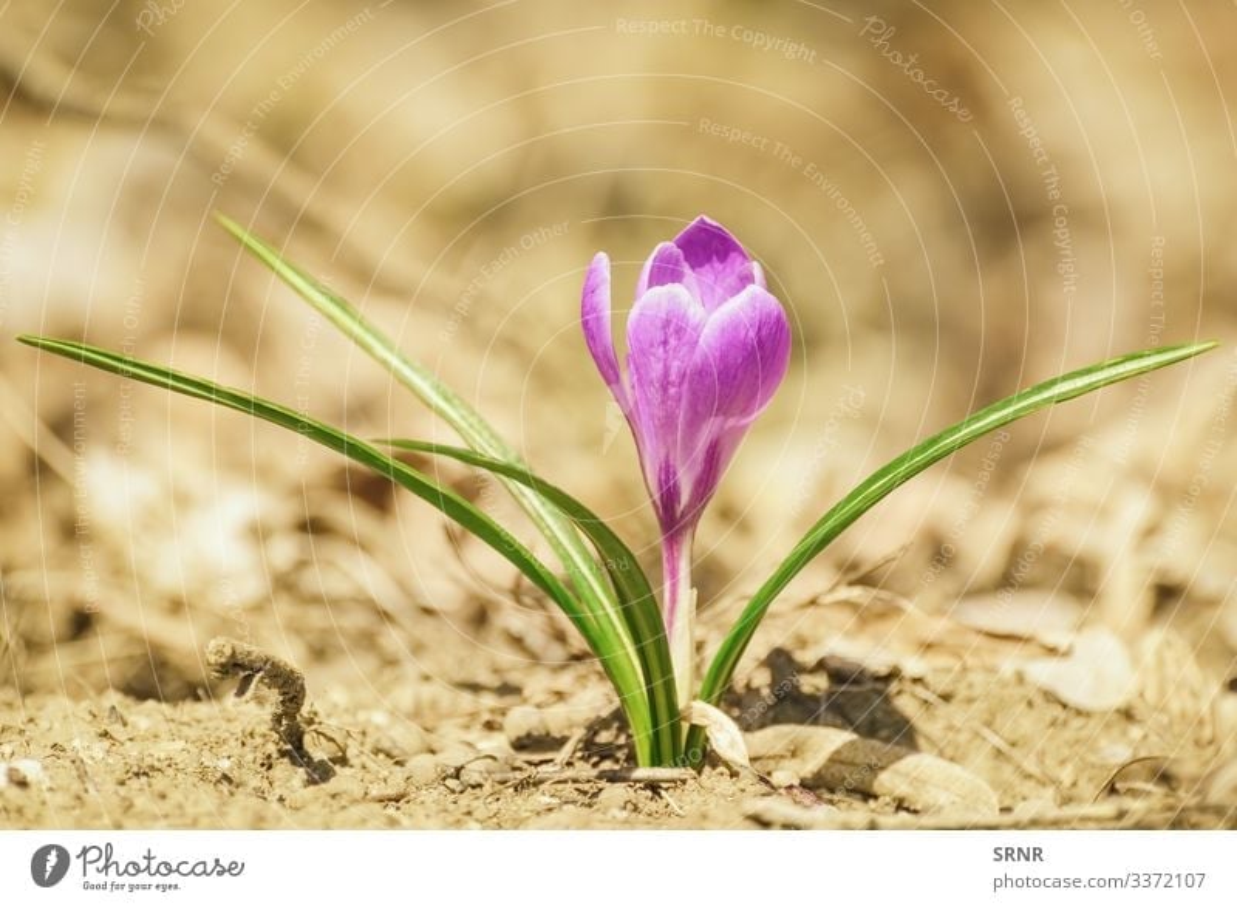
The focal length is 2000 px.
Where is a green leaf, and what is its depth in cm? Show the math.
Location: (407, 480)
Opposite edges: (22, 336), (644, 684)
Apparent span = √((644 − 22)² + (684 − 336)²) = 713 px
Real span ≈ 11.0 cm
Distance from the camera = focal length × real span / apparent span = 2000 × 11.0 / 713 = 30.9 cm
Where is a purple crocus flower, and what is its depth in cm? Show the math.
Location: (688, 384)
Opposite edges: (679, 699), (698, 217)
Apparent span = √((698 − 679)² + (699 − 217)²) = 482 px
Real span ≈ 7.3 cm
Distance from the camera = focal length × real span / apparent span = 2000 × 7.3 / 482 = 30.3 cm
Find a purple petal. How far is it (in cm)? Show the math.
Location: (661, 373)
Opposite edges: (653, 492), (668, 285)
Apparent span = √((668 − 653)² + (492 − 285)²) = 208 px
Real span ≈ 3.1 cm
Distance from the camera = focal length × real span / apparent span = 2000 × 3.1 / 208 = 29.8 cm
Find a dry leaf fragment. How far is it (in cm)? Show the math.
Location: (871, 770)
Opposite edges: (747, 739), (995, 801)
Apparent span = √((995 − 747)² + (801 − 739)²) = 256 px
Real span ≈ 4.1 cm
Distance from the camera = focal length × real span / apparent span = 2000 × 4.1 / 256 = 32.0 cm
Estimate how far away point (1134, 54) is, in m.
0.382
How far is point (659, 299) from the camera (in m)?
0.295
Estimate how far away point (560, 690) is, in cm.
35.1
